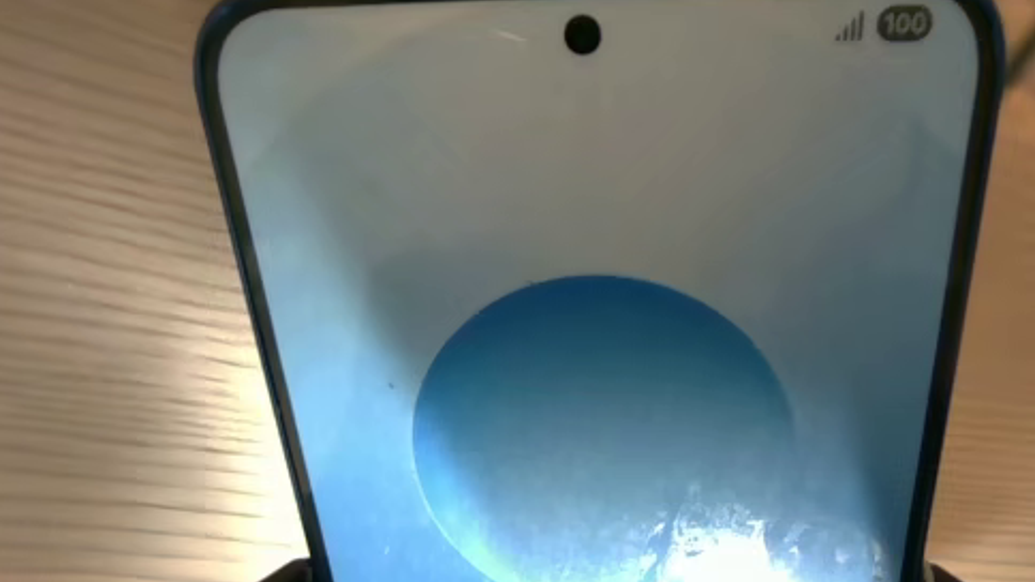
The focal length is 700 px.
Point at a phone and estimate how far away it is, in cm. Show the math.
Location: (604, 189)
Opposite edges: (263, 363), (953, 355)
Apparent size = √((953 - 263)² + (363 - 355)²) = 690 px
Physical size ≈ 8.0 cm
Depth = focal length · physical size / apparent size = 700 · 8.0 / 690 = 8.1 cm
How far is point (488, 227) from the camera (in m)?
0.075
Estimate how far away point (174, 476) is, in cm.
16.0
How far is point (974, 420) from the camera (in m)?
0.235
